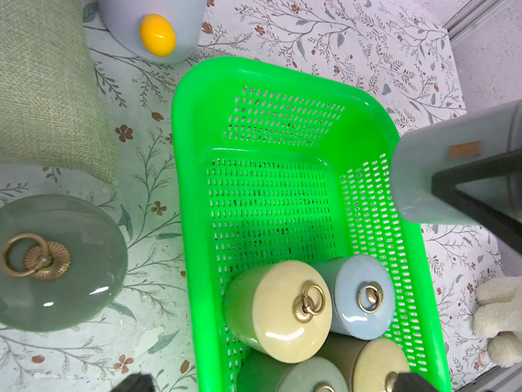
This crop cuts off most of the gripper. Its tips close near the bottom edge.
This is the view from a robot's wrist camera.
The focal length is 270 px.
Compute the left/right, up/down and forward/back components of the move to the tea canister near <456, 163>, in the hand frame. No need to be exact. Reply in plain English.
12 centimeters to the right, 5 centimeters up and 12 centimeters forward, relative to the hand.
